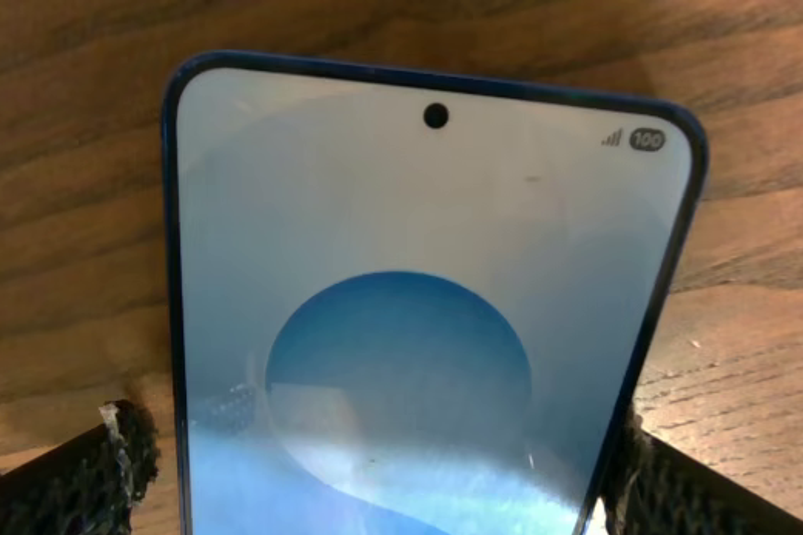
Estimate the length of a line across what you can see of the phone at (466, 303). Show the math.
Real span ≈ 8.0 cm
Opposite edges: (170, 303), (661, 303)
Apparent span = 661 - 170 = 491 px
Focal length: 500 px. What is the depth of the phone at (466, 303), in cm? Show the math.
Distance from the camera = focal length * real span / apparent span = 500 * 8.0 / 491 = 8.1 cm
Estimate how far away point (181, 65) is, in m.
0.073
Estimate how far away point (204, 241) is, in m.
0.078
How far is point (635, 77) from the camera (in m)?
0.072
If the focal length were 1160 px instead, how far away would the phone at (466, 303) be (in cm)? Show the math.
Distance from the camera = focal length * real span / apparent span = 1160 * 8.0 / 491 = 18.9 cm
